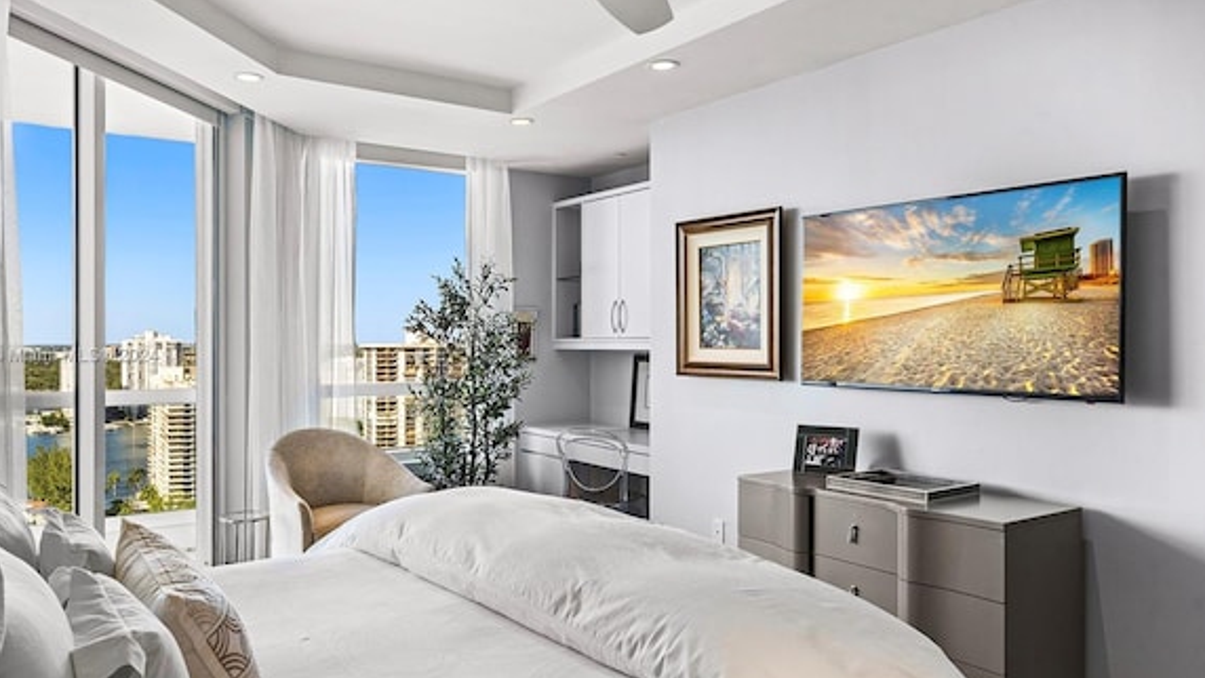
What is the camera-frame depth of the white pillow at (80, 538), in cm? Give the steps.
Opposite edges: (37, 555), (113, 556)
Physical span across the view ≈ 15.1 cm
Apparent span = sqrt((113 - 37)^2 + (556 - 555)^2) = 76 px
Focal length ≈ 840 px
Depth = focal length * physical span / apparent span = 840 * 15.1 / 76 = 166.9 cm
